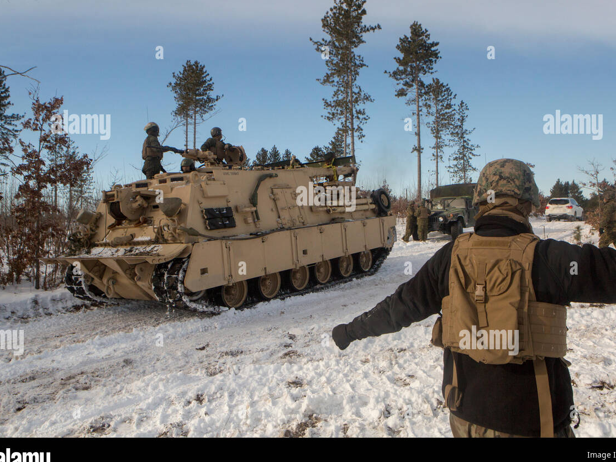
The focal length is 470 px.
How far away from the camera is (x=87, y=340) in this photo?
677 centimetres

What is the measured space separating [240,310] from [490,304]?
6826 mm

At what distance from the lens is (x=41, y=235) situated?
10.5 m

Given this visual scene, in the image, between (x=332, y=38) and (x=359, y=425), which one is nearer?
(x=359, y=425)

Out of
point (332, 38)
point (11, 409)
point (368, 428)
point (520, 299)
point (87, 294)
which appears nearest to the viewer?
point (520, 299)

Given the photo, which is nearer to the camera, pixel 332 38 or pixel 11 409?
pixel 11 409

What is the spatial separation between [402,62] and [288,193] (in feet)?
68.0

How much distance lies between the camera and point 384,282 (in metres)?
10.8

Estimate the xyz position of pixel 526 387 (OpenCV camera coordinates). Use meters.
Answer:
(0.90, 0.64, 1.93)

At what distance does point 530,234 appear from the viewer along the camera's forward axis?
6.80ft

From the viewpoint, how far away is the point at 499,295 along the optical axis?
6.27ft

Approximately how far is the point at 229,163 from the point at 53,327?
4855 millimetres

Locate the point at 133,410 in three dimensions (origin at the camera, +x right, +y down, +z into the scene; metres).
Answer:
(-1.54, 1.58, 4.27)

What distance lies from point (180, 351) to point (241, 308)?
245 centimetres

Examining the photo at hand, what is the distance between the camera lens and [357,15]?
78.7 feet

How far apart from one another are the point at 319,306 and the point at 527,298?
6818 millimetres

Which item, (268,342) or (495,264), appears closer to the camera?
(495,264)

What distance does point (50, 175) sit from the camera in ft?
33.1

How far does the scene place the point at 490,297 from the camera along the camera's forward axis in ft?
6.35

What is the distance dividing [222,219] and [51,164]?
4.62 m

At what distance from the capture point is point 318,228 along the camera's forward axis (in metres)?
10.4

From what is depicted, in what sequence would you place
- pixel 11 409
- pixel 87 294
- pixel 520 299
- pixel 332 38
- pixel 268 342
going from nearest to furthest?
1. pixel 520 299
2. pixel 11 409
3. pixel 268 342
4. pixel 87 294
5. pixel 332 38
